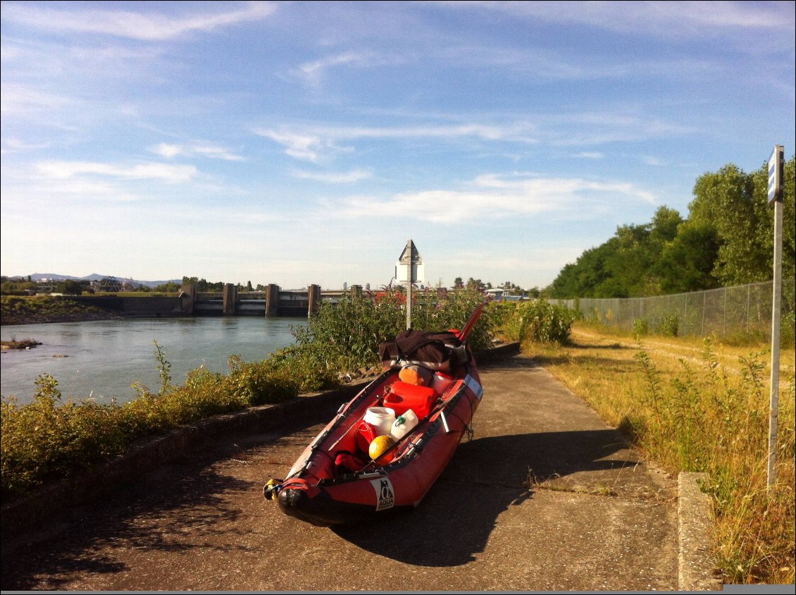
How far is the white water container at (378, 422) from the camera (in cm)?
598.8
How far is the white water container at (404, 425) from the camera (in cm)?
599.2
